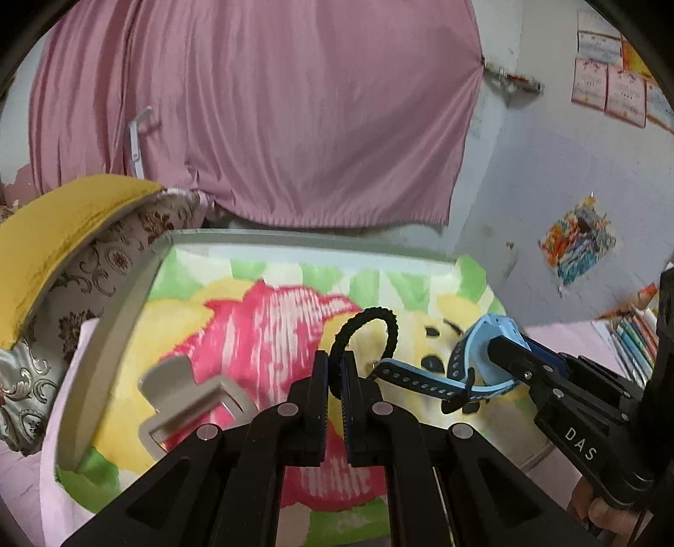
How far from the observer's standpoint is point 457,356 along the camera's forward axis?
0.461 feet

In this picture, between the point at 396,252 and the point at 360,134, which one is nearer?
the point at 396,252

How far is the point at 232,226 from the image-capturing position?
1183 millimetres

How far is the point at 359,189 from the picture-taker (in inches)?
44.69

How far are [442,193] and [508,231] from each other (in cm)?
39.4

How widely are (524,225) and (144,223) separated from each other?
1.444 metres

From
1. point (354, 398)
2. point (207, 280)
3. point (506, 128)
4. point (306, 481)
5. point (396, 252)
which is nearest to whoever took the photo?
point (354, 398)

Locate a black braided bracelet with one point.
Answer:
(371,332)

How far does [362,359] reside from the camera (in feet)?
0.618

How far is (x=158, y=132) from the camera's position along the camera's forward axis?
31.58 inches

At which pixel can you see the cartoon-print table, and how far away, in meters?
(126,303), 0.156 meters

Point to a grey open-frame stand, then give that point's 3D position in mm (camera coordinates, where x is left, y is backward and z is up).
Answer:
(189, 399), at (71, -107, -53)

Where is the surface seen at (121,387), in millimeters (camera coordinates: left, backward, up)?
(143, -123, -64)

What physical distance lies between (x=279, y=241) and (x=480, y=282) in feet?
0.750

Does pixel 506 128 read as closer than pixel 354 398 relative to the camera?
No

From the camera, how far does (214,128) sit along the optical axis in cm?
85.0

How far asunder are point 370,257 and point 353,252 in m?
0.021

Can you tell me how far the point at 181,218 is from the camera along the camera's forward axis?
70.3cm

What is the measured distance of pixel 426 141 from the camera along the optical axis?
993 mm

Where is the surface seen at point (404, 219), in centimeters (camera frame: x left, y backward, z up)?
(-36.9, -126.4, 37.8)
